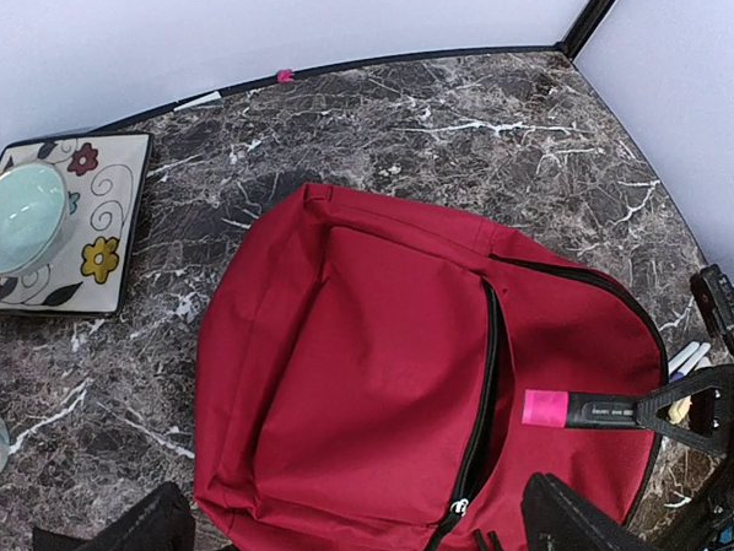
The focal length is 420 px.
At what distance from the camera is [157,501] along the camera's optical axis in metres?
0.075

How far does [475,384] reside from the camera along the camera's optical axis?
0.973 feet

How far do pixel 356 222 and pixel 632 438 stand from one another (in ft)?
1.037

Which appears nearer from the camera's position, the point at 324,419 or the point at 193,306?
the point at 324,419

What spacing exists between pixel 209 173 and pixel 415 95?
28.1 cm

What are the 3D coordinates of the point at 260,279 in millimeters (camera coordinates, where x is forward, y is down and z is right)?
(329, 3, -85)

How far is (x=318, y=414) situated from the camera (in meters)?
0.297

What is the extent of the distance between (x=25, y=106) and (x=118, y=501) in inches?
16.93

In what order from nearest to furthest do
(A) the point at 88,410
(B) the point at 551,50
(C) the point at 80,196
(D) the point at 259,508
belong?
(D) the point at 259,508 → (A) the point at 88,410 → (C) the point at 80,196 → (B) the point at 551,50

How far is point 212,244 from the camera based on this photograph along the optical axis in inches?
15.19

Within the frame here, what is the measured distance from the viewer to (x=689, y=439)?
224 mm

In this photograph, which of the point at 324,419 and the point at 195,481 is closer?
the point at 195,481

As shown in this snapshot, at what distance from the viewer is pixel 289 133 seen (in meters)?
0.453

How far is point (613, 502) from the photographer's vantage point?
293 mm

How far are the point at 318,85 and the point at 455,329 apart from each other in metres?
0.347

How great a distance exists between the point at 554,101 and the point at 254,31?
0.450 metres

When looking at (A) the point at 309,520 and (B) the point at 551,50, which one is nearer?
(A) the point at 309,520

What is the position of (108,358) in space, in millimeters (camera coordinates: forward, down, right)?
(325, 75, -233)

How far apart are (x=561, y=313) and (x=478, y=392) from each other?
0.146 m

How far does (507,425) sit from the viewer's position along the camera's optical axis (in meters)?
0.307

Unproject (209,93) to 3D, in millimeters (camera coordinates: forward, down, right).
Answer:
(478, -233, -199)

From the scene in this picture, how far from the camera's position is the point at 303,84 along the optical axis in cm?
48.6

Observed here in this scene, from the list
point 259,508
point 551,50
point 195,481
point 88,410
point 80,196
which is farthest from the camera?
point 551,50
